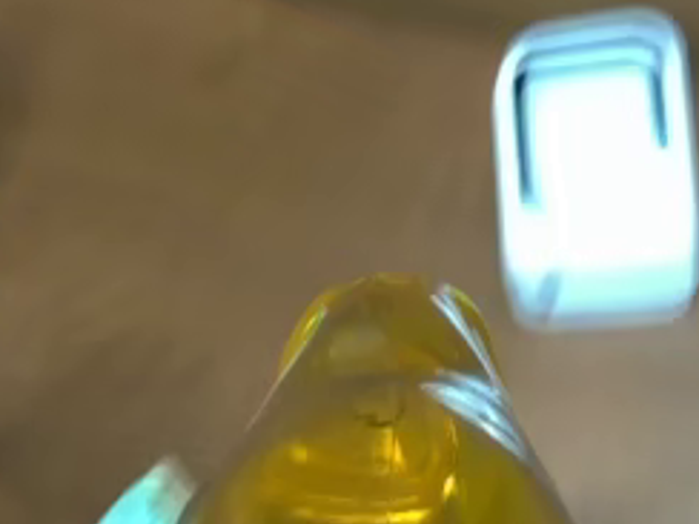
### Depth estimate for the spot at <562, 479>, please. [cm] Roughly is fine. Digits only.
44

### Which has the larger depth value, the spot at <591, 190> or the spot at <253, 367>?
spot at <253, 367>

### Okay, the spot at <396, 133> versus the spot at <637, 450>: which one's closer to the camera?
spot at <637, 450>

